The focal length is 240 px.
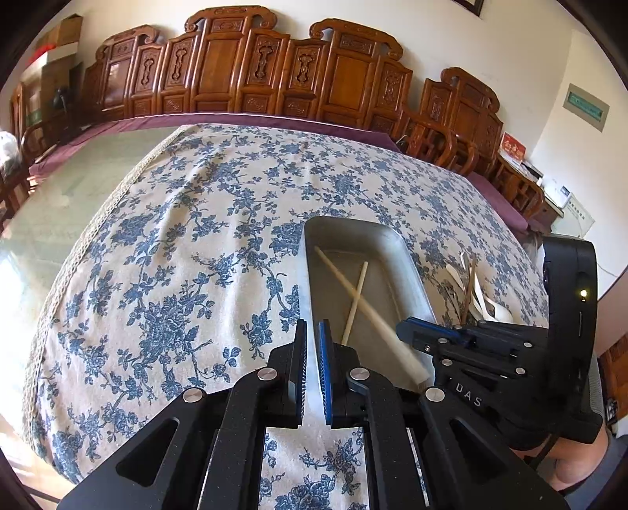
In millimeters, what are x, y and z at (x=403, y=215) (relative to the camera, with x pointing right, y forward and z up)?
(166, 420, 95)

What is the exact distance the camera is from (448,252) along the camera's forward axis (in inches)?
14.94

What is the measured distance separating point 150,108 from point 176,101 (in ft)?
0.609

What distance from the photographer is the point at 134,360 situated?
167 millimetres

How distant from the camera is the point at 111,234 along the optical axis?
251 mm

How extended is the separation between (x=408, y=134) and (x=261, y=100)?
794mm

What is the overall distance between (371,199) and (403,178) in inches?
7.55

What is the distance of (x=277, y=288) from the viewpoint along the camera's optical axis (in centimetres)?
26.0

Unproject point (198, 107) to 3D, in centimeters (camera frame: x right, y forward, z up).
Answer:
(-62.9, 99.6, 87.0)

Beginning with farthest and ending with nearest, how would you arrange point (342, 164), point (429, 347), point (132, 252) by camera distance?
point (342, 164) → point (132, 252) → point (429, 347)

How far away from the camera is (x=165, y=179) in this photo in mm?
353

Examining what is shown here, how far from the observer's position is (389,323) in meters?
0.259

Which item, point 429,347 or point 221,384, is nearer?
point 429,347

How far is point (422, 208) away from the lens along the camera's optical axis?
46.1 cm

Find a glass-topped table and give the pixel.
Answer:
(79,188)

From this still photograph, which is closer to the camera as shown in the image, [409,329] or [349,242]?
[409,329]

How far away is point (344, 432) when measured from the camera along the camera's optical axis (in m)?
0.173

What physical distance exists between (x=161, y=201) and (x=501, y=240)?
2.464ft
